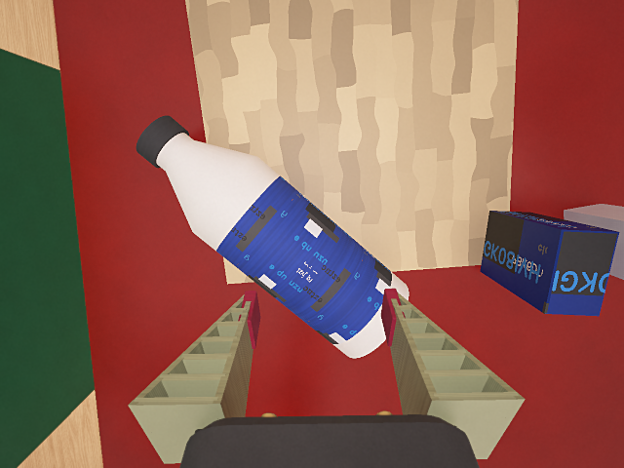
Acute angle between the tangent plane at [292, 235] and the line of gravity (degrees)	64
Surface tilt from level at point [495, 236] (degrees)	90
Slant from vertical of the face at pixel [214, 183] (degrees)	60
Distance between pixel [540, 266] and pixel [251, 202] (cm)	16.5
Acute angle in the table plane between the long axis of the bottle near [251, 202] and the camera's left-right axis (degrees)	41
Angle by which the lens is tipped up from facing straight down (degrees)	12
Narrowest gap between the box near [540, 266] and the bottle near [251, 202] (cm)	6.4
